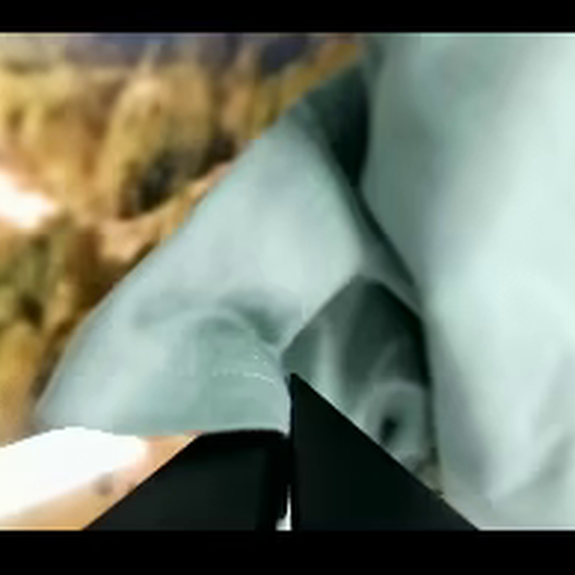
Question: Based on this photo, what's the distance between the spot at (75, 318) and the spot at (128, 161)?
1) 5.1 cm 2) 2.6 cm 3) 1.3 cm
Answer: 1) 5.1 cm

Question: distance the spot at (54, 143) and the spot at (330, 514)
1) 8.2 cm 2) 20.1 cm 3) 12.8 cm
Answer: 3) 12.8 cm

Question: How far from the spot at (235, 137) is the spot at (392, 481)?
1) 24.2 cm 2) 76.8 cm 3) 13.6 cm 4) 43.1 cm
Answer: 3) 13.6 cm

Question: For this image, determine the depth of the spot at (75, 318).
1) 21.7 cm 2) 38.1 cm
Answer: 1) 21.7 cm

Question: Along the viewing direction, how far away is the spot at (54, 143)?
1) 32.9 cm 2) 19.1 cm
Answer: 2) 19.1 cm

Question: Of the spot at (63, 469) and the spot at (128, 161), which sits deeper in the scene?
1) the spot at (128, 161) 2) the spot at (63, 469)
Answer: 2) the spot at (63, 469)

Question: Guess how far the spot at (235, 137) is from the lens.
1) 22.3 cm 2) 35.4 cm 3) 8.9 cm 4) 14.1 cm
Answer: 1) 22.3 cm

